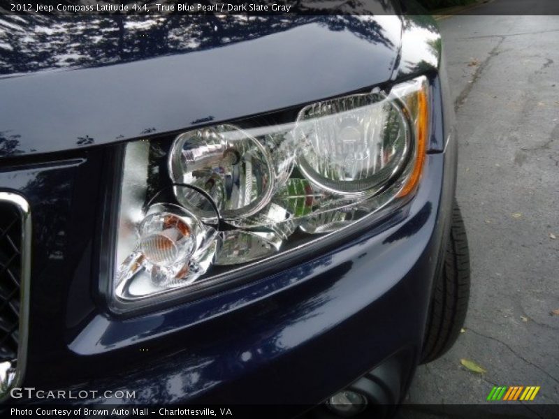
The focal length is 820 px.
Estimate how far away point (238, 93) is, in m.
1.052
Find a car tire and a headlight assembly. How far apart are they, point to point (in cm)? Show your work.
Car tire: at (449, 293), depth ≈ 145.8 cm
Headlight assembly: at (261, 188), depth ≈ 115.1 cm
Offset across the image ≈ 37.3 cm
Depth offset = 145.8 − 115.1 = 30.7 cm
Total distance = √(offset across the image² + depth offset²) = √(37.3² + 30.7²) = 48.3 cm
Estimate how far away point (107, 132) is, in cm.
101.0
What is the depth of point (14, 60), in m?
1.055
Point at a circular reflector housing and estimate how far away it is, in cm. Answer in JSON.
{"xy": [353, 144], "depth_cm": 117.1}
